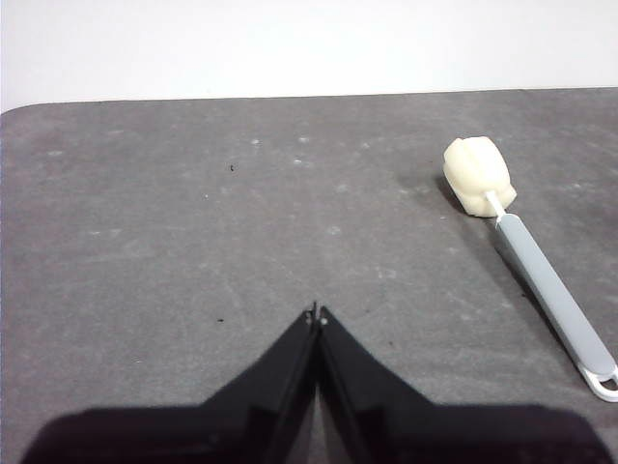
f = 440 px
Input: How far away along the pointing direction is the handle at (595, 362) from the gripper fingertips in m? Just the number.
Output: 0.101
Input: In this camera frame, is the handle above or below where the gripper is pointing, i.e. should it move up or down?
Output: down
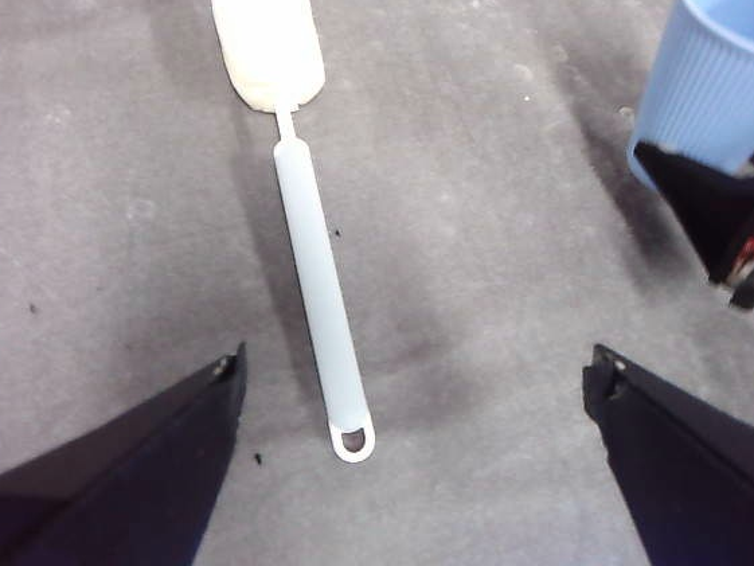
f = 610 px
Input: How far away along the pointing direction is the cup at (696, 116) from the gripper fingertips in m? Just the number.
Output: 0.186
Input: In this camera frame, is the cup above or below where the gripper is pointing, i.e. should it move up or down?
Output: up
